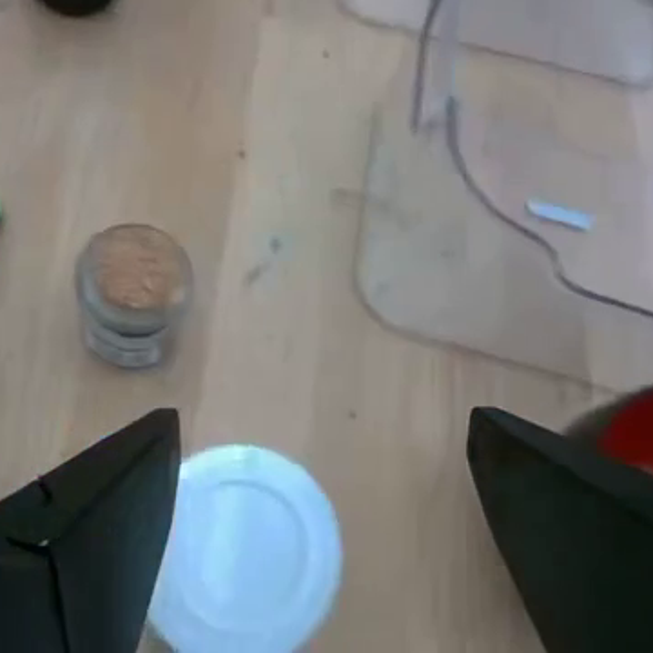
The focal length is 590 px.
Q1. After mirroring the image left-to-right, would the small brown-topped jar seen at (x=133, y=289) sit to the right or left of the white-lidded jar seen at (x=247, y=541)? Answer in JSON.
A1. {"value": "right"}

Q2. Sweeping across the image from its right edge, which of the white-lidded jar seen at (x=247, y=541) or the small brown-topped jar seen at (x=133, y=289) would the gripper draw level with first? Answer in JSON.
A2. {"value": "the white-lidded jar"}

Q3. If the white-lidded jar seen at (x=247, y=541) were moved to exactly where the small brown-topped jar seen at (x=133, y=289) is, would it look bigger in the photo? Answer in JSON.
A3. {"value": "no"}

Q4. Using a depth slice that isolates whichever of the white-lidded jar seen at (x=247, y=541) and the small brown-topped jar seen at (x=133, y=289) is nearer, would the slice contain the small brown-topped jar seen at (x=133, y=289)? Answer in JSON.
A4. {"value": "no"}

